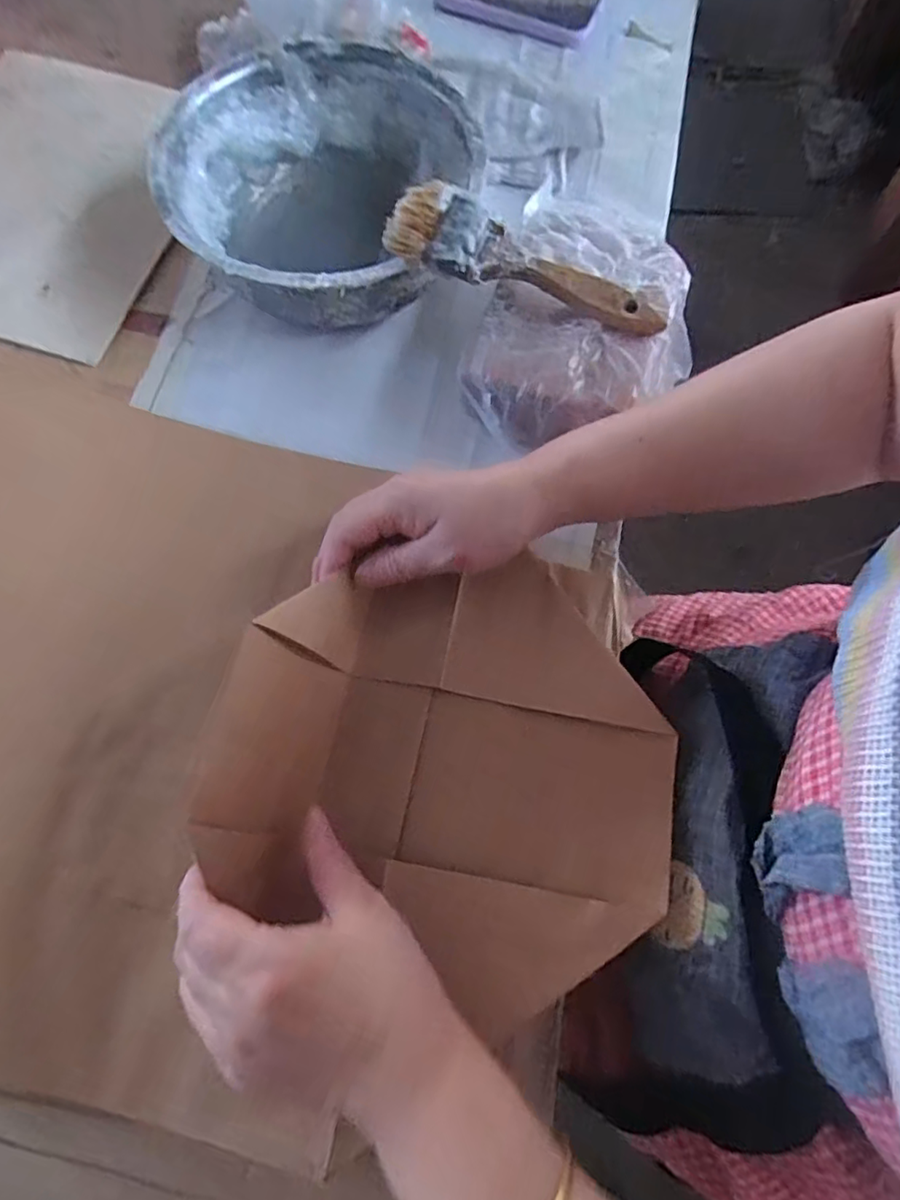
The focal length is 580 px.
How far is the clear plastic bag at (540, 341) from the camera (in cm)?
40.0
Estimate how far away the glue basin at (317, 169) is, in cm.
43.0
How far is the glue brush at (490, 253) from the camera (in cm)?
35.7
